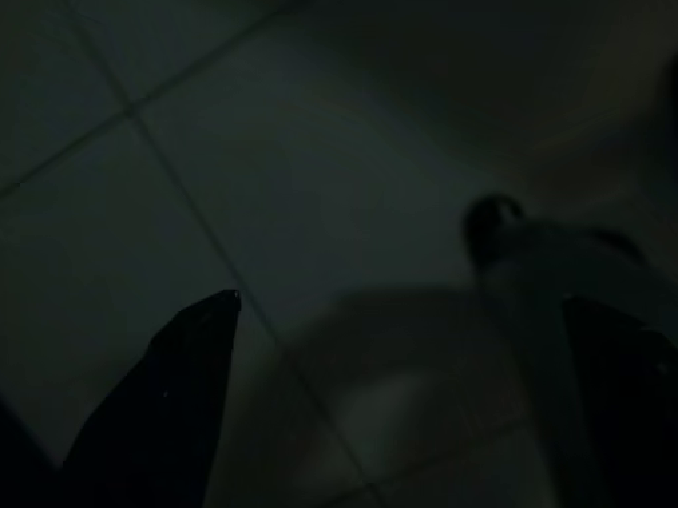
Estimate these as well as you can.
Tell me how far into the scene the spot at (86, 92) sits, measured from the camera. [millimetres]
607 millimetres
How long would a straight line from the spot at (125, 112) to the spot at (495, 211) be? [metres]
0.423 metres
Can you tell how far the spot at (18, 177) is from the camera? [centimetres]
65.4 centimetres
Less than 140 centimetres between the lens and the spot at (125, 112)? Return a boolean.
true
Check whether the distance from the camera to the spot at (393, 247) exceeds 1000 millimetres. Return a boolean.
false
